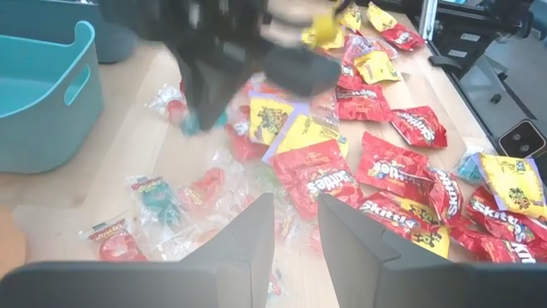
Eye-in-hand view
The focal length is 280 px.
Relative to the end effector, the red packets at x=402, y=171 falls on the right.
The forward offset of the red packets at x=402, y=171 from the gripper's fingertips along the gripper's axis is 176 mm.
